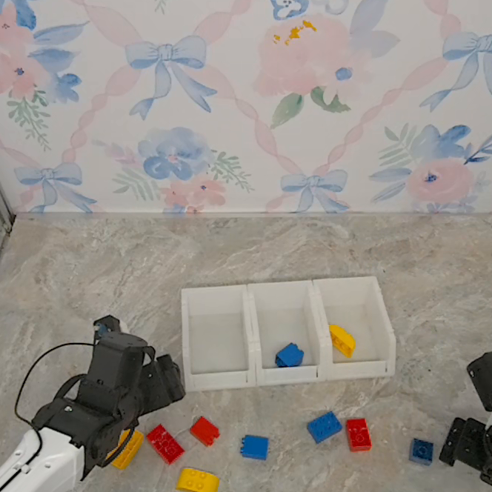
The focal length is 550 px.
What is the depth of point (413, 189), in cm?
121.6
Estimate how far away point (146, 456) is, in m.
0.893
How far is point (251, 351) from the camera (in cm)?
93.7
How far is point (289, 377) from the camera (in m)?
0.956
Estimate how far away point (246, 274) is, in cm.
113.8
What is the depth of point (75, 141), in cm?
112.2
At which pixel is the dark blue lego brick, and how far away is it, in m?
(421, 452), 0.883 m
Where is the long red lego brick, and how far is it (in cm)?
(167, 445), 88.6 cm
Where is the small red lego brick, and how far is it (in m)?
(201, 428), 0.921 m
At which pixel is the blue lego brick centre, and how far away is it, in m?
(252, 447), 0.908 m
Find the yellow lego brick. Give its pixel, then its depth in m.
(207, 483), 0.858 m
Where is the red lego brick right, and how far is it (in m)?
(357, 429), 0.912 m
